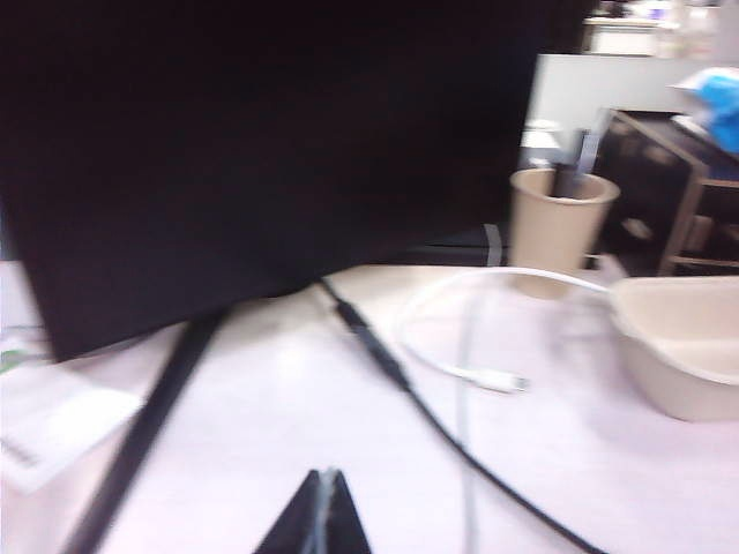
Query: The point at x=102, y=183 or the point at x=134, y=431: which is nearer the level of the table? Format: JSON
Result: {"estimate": "point at x=134, y=431"}
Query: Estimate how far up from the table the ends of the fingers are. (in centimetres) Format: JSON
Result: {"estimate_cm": 15.4}
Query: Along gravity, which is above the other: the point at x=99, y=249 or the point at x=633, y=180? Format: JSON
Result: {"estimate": "point at x=99, y=249"}
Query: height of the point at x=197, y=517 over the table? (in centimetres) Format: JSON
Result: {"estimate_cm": 0.0}
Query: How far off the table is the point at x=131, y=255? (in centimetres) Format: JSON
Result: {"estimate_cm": 9.7}
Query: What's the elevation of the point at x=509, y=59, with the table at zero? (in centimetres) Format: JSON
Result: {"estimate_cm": 18.4}
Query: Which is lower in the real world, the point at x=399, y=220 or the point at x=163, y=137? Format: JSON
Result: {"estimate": "point at x=399, y=220"}
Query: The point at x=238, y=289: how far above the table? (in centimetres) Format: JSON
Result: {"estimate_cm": 5.4}
